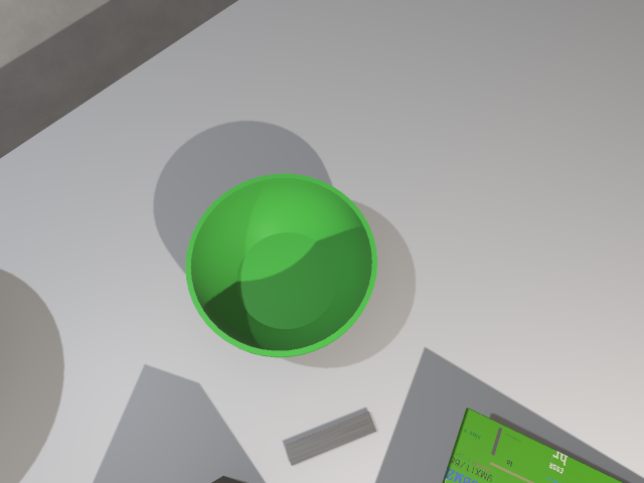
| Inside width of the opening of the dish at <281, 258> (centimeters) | 13.2 |
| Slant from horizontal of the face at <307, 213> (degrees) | 58 |
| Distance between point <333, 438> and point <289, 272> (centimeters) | 13.4 |
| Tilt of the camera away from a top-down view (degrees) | 20 |
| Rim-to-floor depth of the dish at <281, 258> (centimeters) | 5.5 |
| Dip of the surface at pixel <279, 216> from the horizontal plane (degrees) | 54 |
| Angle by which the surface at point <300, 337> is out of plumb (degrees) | 35 |
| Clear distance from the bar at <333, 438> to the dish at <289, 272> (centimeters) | 6.2 |
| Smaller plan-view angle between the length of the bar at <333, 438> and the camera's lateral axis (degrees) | 21 |
